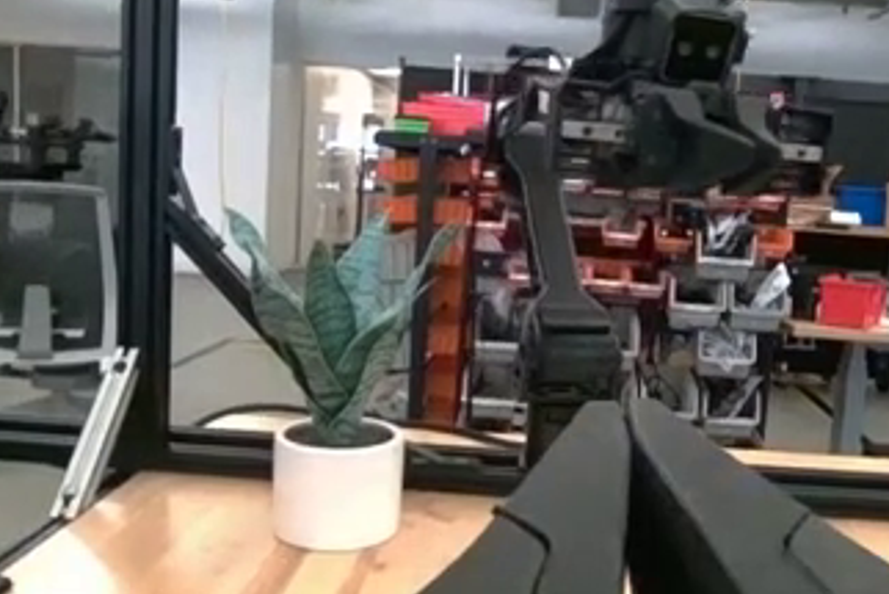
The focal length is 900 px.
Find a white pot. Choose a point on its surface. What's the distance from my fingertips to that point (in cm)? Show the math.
Where the fingertips would meet: at (618, 435), depth ≈ 10.9 cm
White pot: at (340, 484), depth ≈ 63.7 cm
Ahead = object depth − fingertip depth = 63.7 − 10.9 = 52.8 cm
Right of the fingertips ≈ -14.7 cm
Down from the fingertips ≈ 12.5 cm
Total distance = √(ahead² + right² + down²) = √(52.8² + (-14.7)² + 12.5²) = 56.2 cm
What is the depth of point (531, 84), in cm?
85.1
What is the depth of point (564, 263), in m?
0.812
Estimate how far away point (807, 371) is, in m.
3.630
